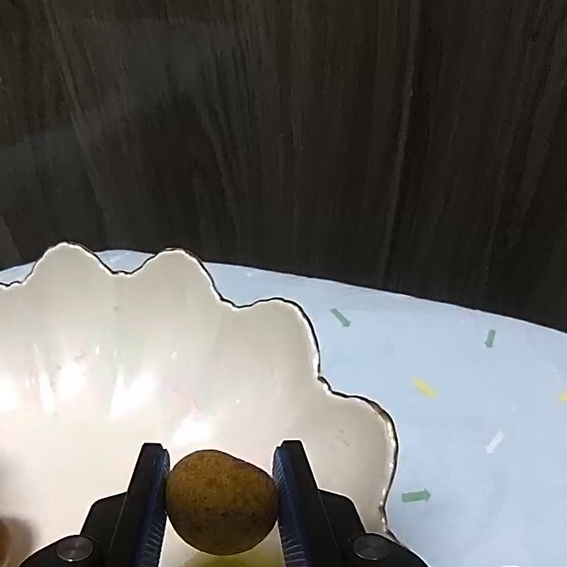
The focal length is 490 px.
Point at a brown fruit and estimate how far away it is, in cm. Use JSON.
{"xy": [223, 502], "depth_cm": 9.9}
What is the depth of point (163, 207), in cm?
44.5
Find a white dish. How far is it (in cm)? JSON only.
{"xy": [72, 354], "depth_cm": 24.7}
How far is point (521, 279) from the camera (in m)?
0.384
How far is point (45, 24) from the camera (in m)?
0.285
